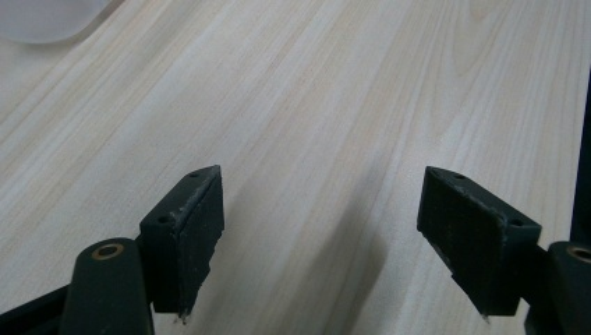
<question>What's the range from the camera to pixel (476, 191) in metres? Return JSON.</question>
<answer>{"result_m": 0.079}</answer>
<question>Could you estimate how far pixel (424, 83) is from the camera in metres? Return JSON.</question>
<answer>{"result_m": 0.149}</answer>
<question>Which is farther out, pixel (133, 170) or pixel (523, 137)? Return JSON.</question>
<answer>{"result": "pixel (523, 137)"}</answer>
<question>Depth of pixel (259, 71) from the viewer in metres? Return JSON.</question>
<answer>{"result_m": 0.138}</answer>
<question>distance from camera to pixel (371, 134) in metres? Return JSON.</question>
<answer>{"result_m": 0.135}</answer>
